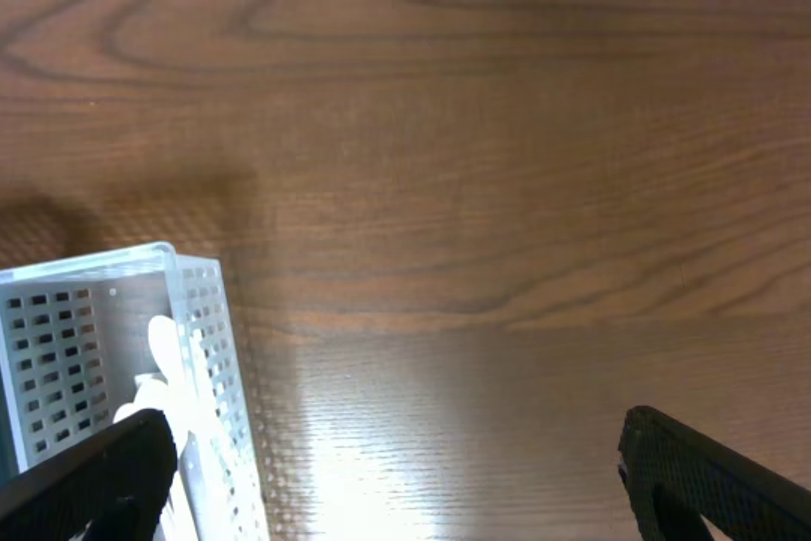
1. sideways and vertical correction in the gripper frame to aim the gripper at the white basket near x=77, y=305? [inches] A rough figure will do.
Go 9 inches to the left and 4 inches down.
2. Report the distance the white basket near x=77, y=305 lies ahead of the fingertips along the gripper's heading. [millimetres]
Still 242 millimetres.
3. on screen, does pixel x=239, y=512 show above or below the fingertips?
Pixel x=239, y=512 appears below the fingertips in the photo.
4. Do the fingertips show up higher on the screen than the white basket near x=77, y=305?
No.
